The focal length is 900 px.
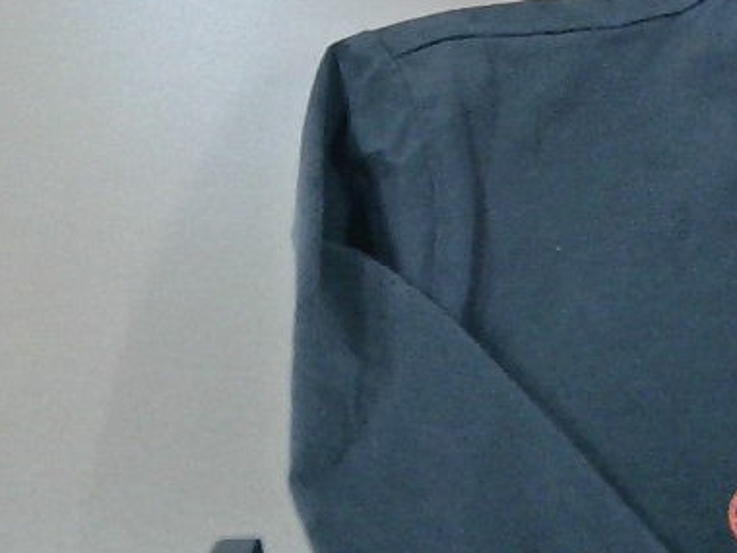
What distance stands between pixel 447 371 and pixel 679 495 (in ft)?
0.250

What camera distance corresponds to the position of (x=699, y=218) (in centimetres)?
27.1

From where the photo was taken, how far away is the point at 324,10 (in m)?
0.316

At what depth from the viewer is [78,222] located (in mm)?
295

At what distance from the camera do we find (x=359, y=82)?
0.296 metres

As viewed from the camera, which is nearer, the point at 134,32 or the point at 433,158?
the point at 433,158

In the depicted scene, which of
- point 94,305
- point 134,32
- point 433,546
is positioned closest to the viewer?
point 433,546

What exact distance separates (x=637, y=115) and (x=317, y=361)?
13.0 cm

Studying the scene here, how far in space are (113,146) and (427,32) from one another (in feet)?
0.362

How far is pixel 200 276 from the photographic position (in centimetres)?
28.5

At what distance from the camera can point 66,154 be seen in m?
0.305

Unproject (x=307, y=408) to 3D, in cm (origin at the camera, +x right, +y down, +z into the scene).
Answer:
(-1.7, 3.8, 26.4)

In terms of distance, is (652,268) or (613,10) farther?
(613,10)

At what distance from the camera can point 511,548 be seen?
250mm

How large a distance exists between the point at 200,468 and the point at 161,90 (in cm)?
12.7

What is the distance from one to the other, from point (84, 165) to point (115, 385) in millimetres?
75

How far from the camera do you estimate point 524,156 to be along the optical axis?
285mm

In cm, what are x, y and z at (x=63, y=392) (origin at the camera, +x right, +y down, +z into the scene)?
(-8.8, 3.4, 27.7)

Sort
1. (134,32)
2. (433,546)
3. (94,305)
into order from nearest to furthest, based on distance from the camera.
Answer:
(433,546) < (94,305) < (134,32)

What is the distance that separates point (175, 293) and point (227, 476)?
58 millimetres

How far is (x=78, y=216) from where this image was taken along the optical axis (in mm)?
295

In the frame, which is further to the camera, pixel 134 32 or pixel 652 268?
pixel 134 32

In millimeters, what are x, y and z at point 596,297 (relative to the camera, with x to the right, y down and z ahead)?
(68, 7, 267)
